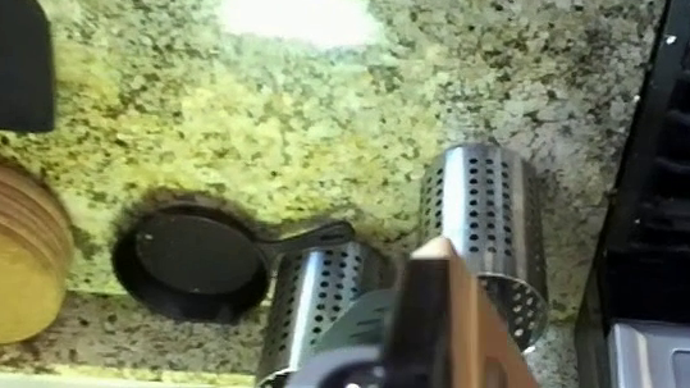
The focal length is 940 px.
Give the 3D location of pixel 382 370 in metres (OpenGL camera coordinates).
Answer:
(0.005, -0.022, -0.120)

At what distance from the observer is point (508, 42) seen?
2.742 ft

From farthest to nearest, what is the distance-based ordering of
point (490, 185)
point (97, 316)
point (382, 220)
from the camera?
1. point (97, 316)
2. point (382, 220)
3. point (490, 185)

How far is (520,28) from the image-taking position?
82.5 centimetres

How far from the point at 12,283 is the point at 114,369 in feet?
0.433

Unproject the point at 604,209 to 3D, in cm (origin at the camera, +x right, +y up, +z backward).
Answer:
(26.9, -1.5, -94.9)

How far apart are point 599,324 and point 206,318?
42.1cm

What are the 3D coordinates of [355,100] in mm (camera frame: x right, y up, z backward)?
(12, 87, -894)

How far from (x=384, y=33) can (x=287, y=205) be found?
0.230 m

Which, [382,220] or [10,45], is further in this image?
[382,220]

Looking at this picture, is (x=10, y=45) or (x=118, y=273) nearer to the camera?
(x=10, y=45)

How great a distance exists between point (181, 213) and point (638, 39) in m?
0.482

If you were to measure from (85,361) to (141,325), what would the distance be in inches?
2.58

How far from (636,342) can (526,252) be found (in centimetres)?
15.9

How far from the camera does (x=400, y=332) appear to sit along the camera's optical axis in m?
0.132

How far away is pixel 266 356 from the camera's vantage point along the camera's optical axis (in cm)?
93.3

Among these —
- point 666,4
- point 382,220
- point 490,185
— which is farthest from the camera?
point 382,220

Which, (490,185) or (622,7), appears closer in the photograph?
(622,7)

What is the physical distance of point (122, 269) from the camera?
3.429 ft

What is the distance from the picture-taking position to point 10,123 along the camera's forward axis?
3.077 feet

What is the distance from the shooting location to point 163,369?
1.021 meters

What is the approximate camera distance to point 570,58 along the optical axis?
0.838 m

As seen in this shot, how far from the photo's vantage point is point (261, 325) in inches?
41.74
